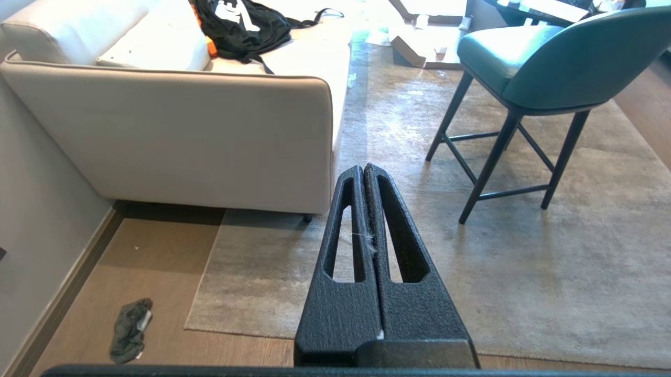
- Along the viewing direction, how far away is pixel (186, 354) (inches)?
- 40.6 in
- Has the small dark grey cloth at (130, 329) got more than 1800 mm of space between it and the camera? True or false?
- false
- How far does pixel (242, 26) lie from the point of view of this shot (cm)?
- 137.2 cm
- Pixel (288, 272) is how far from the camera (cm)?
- 120.1 cm
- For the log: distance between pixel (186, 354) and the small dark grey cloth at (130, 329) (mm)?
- 197 mm
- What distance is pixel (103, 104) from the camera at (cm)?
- 89.2 cm
